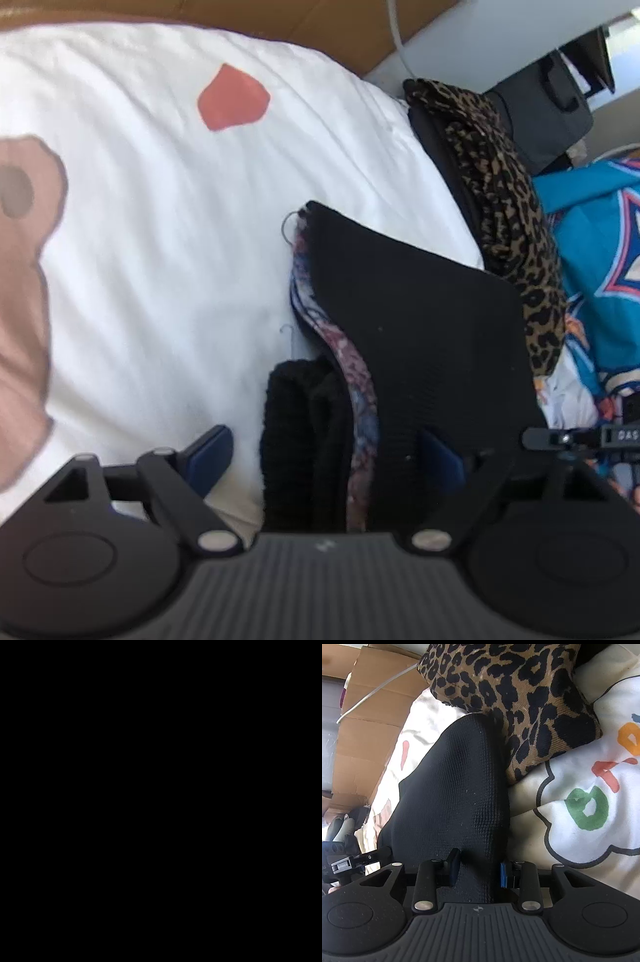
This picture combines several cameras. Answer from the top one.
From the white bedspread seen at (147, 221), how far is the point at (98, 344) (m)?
~0.059 meters
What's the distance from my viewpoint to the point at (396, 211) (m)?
~0.270 meters
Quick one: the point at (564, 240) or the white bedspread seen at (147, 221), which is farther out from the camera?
The point at (564, 240)
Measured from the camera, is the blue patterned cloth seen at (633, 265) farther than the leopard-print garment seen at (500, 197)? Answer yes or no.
Yes
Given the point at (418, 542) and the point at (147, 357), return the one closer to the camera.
The point at (418, 542)
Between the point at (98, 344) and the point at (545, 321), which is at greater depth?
The point at (545, 321)
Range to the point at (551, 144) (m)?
~0.687 meters
